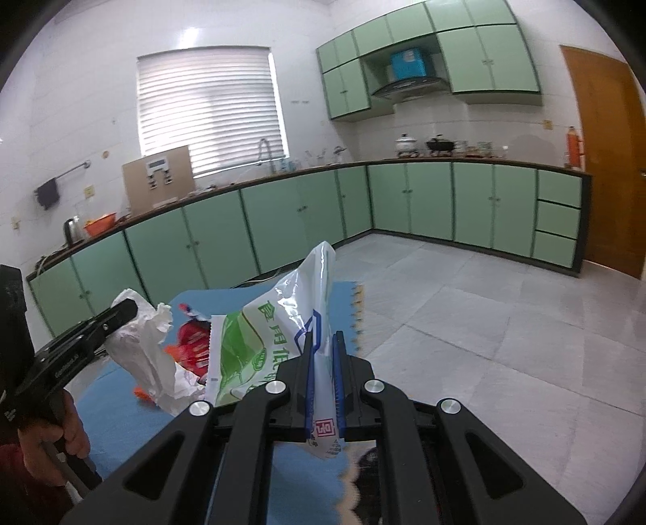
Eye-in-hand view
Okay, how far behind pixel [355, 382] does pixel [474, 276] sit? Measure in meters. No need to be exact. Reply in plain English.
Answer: Relative to pixel [355, 382], pixel [474, 276] is further back by 1.4 metres.
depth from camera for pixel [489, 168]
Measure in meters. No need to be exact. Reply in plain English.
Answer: Pixel [489, 168] sits 1.4 metres from the camera.
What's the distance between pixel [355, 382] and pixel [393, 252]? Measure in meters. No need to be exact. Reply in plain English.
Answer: The direct distance between pixel [355, 382] and pixel [393, 252] works out to 2.1 metres.
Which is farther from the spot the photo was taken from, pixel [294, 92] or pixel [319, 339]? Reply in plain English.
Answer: Ranking pixel [294, 92] and pixel [319, 339] by depth, the farther comes out as pixel [294, 92].
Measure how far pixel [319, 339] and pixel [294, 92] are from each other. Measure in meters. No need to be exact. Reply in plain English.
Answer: The Euclidean distance from pixel [319, 339] to pixel [294, 92] measures 2.9 metres.
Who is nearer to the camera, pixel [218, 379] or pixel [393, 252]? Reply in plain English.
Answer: Comparing pixel [218, 379] and pixel [393, 252], the smaller distance from the camera belongs to pixel [218, 379].
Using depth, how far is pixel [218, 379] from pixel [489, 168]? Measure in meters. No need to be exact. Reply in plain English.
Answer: The vector from pixel [218, 379] to pixel [489, 168] has a length of 2.0 metres.
